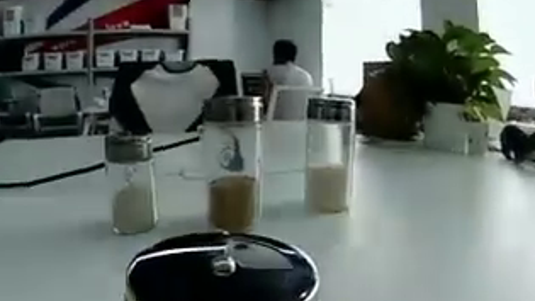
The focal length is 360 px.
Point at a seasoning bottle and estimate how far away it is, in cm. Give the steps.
Position in the image: (128, 155)
Endpoints: (127, 135), (135, 232)
Size in pixels = √((135 - 127)² + (232 - 135)²) = 97 px
True size ≈ 8.7 cm
Distance from the camera = focal length · true size / size in pixels = 360 · 8.7 / 97 = 32.3 cm
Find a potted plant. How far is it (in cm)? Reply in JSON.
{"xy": [442, 79], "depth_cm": 79.0}
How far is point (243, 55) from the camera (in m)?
5.162
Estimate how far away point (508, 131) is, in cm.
72.0
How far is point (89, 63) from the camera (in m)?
4.484
